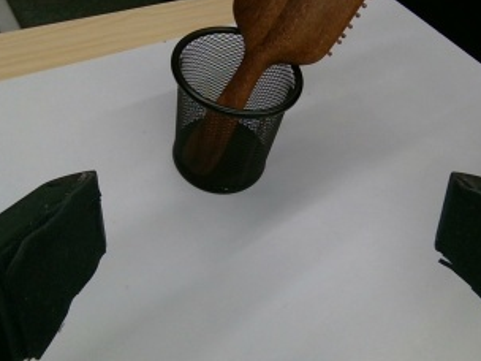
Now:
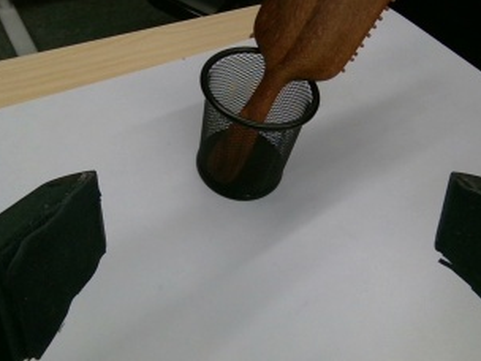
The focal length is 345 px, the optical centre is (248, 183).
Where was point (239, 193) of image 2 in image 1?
[217, 187]
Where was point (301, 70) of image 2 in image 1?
[283, 52]
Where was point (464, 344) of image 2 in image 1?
[452, 350]
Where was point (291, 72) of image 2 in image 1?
[273, 54]
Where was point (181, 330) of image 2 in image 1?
[147, 334]
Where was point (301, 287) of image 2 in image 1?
[280, 288]
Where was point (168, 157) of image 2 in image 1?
[142, 146]
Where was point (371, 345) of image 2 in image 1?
[353, 351]
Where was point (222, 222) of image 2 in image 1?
[197, 217]
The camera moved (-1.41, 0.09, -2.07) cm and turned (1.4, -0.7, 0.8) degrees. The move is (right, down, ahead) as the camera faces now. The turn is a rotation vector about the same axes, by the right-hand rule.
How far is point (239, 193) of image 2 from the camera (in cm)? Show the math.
Same point in image 1: (217, 187)
Lens distortion: small
Without the rotation = (217, 187) rotated by (-1.4, 0.7, -0.8) degrees = (221, 196)
Parallax in x = 221 - 239 = -18 px
Pixels from centre = 221 - 248 = -27 px
Depth = (focal length * move right - pixels from centre * move ahead) / parallax = (345 * (-1.41) - (-27) * (-2.07)) / (-18) = (-486.45 - 55.89) / (-18) = -542.34 / (-18) = 30.1 cm
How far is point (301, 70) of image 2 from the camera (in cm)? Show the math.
Same point in image 1: (283, 52)
Lens distortion: small
Without the rotation = (283, 52) rotated by (-1.4, 0.7, -0.8) degrees = (285, 61)
Parallax in x = 285 - 301 = -16 px
Pixels from centre = 285 - 248 = 37 px
Depth = (focal length * move right - pixels from centre * move ahead) / parallax = (345 * (-1.41) - 37 * (-2.07)) / (-16) = (-486.45 - (-76.59)) / (-16) = -409.86 / (-16) = 25.6 cm
